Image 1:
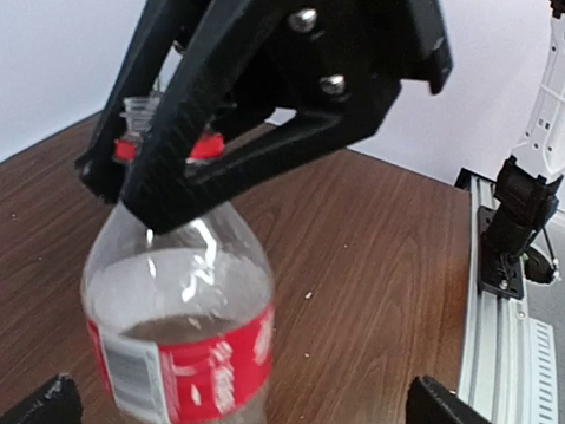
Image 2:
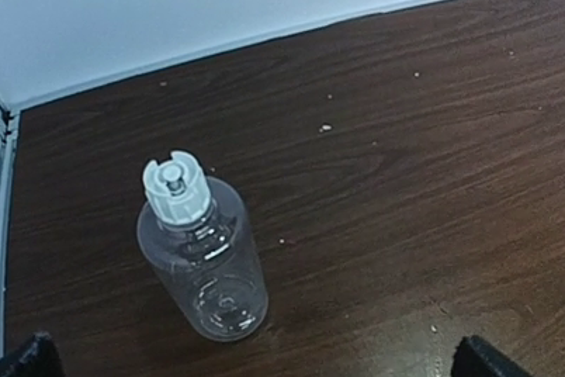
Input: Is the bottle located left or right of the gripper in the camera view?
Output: Left.
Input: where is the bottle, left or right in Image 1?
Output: Left.
